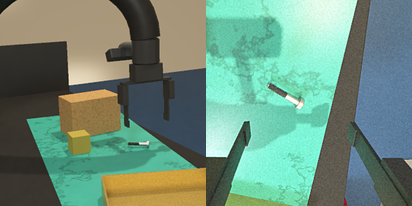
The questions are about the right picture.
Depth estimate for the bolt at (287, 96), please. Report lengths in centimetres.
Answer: Roughly 19.2 centimetres.
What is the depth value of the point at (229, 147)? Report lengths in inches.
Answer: Roughly 9.1 inches.
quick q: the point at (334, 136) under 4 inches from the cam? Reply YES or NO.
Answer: NO.
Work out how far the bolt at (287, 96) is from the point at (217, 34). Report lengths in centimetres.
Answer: Roughly 10.2 centimetres.
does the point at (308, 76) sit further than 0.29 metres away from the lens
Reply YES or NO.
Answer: NO.
